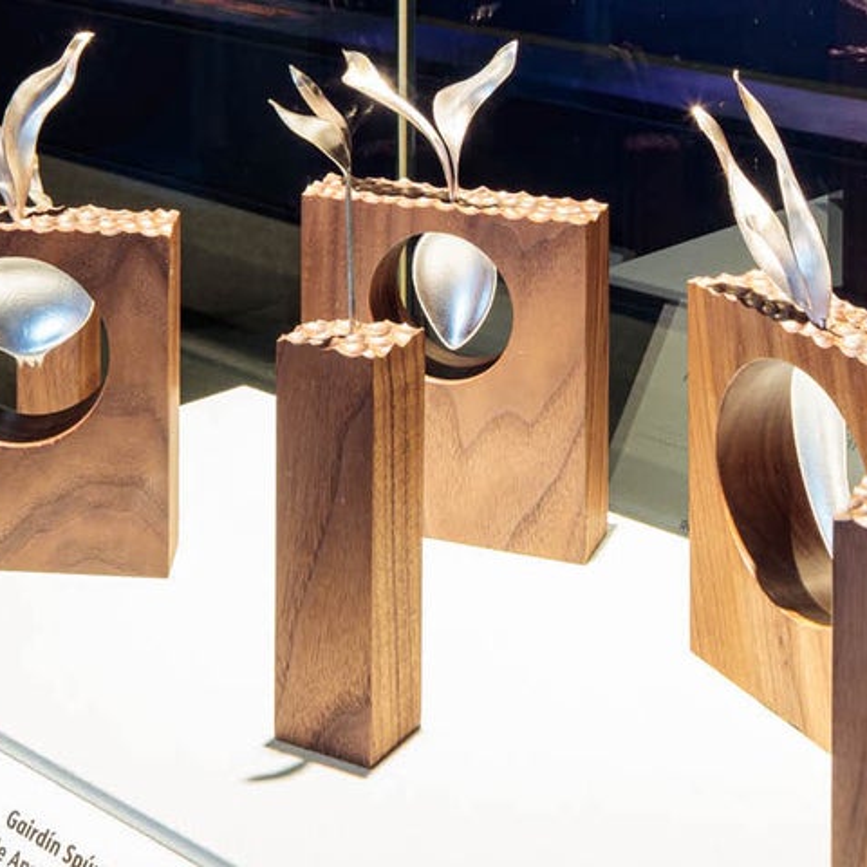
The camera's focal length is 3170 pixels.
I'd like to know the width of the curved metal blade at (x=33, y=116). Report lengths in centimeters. 1.7 cm.
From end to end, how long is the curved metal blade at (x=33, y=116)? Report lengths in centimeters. 9.0 cm.
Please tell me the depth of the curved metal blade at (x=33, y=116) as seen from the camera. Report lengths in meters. 1.445 m.
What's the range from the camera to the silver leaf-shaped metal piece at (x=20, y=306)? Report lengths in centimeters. 144.7 cm.
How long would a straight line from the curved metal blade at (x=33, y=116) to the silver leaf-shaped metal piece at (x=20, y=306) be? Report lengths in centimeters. 8.7 cm.
